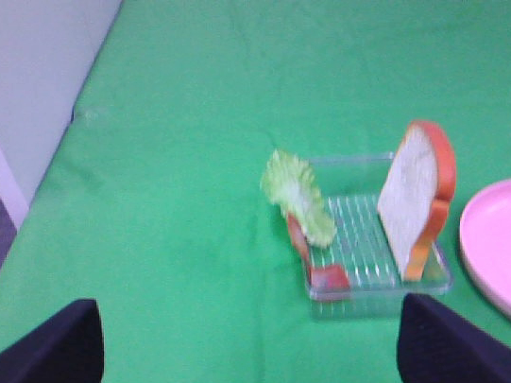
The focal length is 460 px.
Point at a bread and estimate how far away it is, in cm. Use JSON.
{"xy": [417, 193], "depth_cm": 45.0}
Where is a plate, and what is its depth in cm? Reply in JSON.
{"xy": [507, 219], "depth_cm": 53.2}
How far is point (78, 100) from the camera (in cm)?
77.2
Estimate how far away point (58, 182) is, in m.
0.62
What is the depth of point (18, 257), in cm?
53.1
